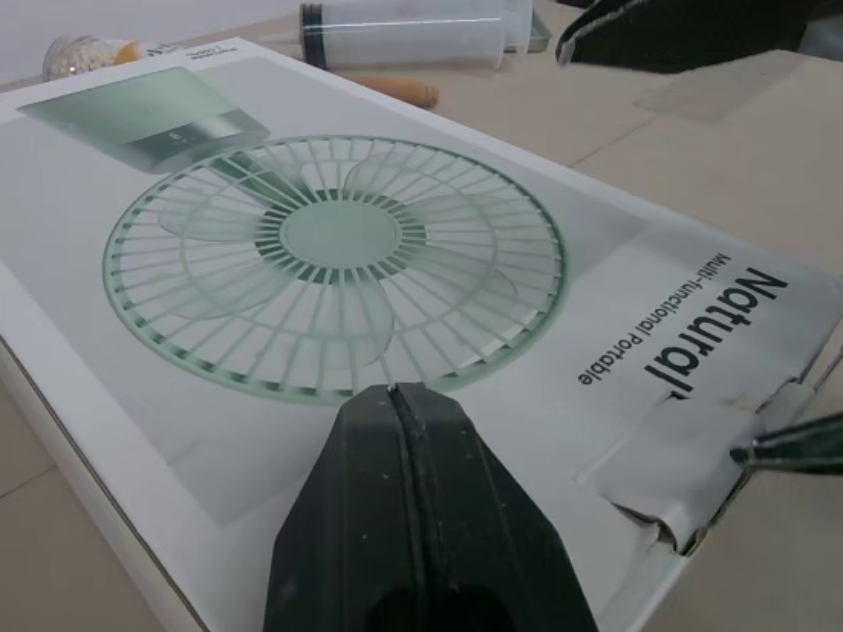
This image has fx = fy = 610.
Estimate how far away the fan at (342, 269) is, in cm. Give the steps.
Actual size ≈ 10.9 cm
Edge pixels: (104, 269), (563, 269)
Size in the image = 563 - 104 = 459 px
Distance from the camera = focal length × actual size / size in the image = 610 × 10.9 / 459 = 14.5 cm
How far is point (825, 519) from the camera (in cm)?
18.4
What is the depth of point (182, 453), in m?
0.103
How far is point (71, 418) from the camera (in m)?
0.109
